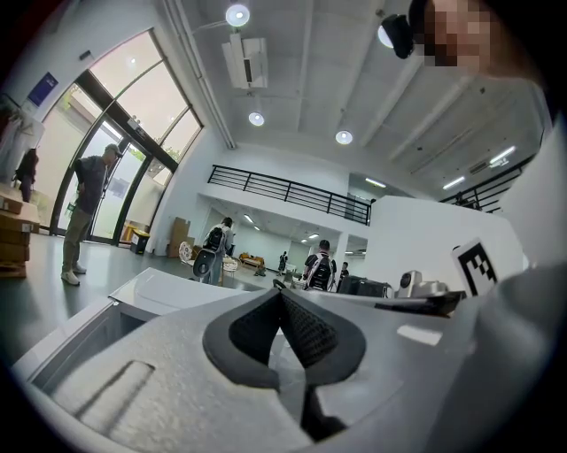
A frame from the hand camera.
Question: Judging from the image, how far is pixel 356,114 from the microwave located at 167,288 in m? Round it.
Answer: roughly 5.4 m

Question: Judging from the image, how far is pixel 234,126 from pixel 166,199 in m? Round it.
Answer: roughly 3.8 m

Question: Judging from the image, how far is pixel 185,128 from pixel 184,207 in m? Round it.
Answer: roughly 2.5 m

